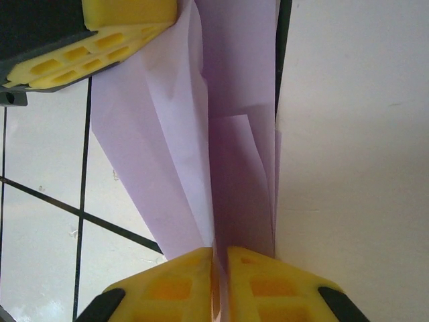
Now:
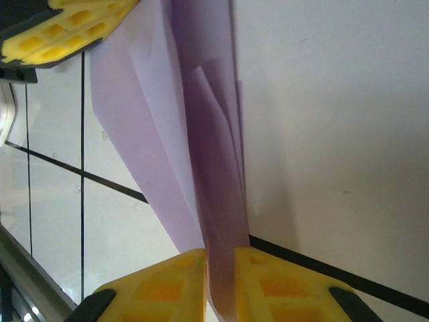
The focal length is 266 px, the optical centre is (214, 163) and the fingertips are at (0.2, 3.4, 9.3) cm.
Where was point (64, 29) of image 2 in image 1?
[87, 52]
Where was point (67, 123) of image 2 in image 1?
[62, 154]
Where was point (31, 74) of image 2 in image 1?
[22, 97]
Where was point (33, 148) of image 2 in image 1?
[11, 177]
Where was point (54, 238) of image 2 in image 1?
[34, 285]
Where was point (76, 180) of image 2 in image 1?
[71, 220]
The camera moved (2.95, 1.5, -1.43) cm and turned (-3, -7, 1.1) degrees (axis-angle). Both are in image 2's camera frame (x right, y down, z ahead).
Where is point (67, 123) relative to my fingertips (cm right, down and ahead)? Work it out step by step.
In image 1: (62, 154)
Lens distortion: small
Without the rotation = (62, 154) rotated by (3, 7, -1.1) degrees = (102, 143)
Shift in x = 102 - 67 = 35 px
Pixels from centre = 102 - 214 = -112 px
Depth = (focal length * move right - pixels from centre * move ahead) / shift = (266 * 2.95 - (-112) * (-1.43)) / 35 = (784.7 - 160.16) / 35 = 624.54 / 35 = 17.8 cm
Right of the camera ~ -9.9 cm
Down from the camera ~ -2.8 cm
From the fingertips = (right, down, depth) - fingertips = (-9.9, -2.8, 17.8) - (0.2, 3.4, 9.3) = (-10.1, -6.2, 8.5) cm
Between the fingers? no
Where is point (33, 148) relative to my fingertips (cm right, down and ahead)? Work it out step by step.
In image 1: (11, 177)
Lens distortion: small
Without the rotation = (11, 177) rotated by (3, 7, -1.1) degrees = (59, 166)
Shift in x = 59 - 33 = 26 px
Pixels from centre = 59 - 214 = -155 px
Depth = (focal length * move right - pixels from centre * move ahead) / shift = (266 * 2.95 - (-155) * (-1.43)) / 26 = (784.7 - 221.65) / 26 = 563.05 / 26 = 21.7 cm
Right of the camera ~ -15.0 cm
Down from the camera ~ -1.3 cm
From the fingertips = (right, down, depth) - fingertips = (-15.0, -1.3, 21.7) - (0.2, 3.4, 9.3) = (-15.2, -4.7, 12.4) cm
Between the fingers? no
